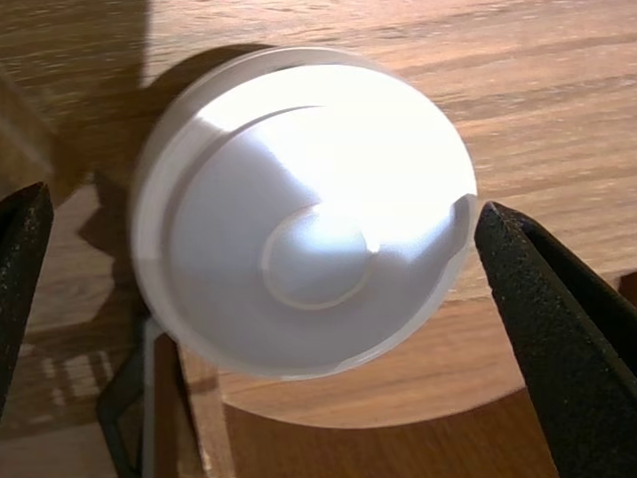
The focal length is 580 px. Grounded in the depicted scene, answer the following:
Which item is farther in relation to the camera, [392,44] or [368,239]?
[392,44]

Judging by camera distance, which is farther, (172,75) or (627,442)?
(172,75)

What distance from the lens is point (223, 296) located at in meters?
0.12

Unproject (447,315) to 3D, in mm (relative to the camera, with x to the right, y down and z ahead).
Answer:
(73, 45, 357)

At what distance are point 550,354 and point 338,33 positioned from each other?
10.4cm

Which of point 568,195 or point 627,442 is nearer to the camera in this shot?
point 627,442

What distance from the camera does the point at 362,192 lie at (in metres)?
0.12

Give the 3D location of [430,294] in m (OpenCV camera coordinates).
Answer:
(0.026, 0.013, 0.144)

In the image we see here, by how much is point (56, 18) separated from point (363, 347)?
0.385ft

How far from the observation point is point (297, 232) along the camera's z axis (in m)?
0.12

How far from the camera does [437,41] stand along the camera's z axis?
0.17 meters

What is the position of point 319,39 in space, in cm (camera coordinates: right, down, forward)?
(0.0, -5.7, 16.6)

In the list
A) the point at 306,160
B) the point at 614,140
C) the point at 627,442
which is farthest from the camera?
the point at 614,140

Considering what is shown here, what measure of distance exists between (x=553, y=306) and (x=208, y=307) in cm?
6.7

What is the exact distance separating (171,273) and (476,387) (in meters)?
0.31

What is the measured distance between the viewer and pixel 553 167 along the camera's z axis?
20.4cm

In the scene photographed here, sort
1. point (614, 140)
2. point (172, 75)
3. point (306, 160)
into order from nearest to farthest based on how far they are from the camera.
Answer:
point (306, 160)
point (172, 75)
point (614, 140)

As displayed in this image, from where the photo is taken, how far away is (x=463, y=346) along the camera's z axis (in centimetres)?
37.2

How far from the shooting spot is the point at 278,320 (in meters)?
0.13

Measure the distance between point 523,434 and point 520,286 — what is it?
0.981 feet

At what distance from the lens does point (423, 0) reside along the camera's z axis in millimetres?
168

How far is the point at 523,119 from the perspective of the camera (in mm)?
193
